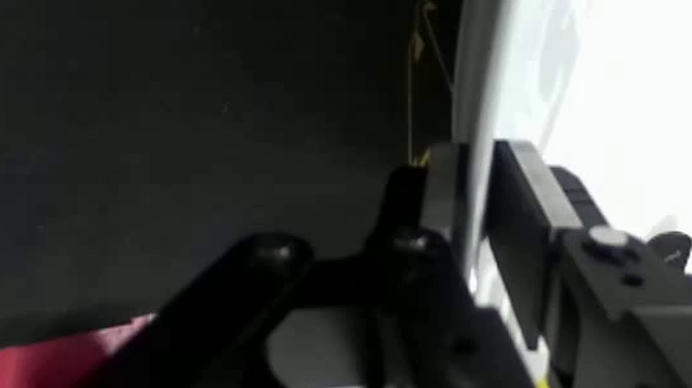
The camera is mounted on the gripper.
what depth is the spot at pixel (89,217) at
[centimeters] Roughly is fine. 19 centimeters from the camera.
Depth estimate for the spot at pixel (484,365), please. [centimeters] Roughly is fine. That's 10 centimeters.
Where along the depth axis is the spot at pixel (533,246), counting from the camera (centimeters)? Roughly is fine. Somewhere near 14 centimeters.
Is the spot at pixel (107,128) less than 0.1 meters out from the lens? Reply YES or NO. NO
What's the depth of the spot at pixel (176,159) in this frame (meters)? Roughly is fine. I'd say 0.20 meters.
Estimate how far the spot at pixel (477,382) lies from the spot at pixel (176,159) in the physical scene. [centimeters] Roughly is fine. Looks like 12 centimeters.
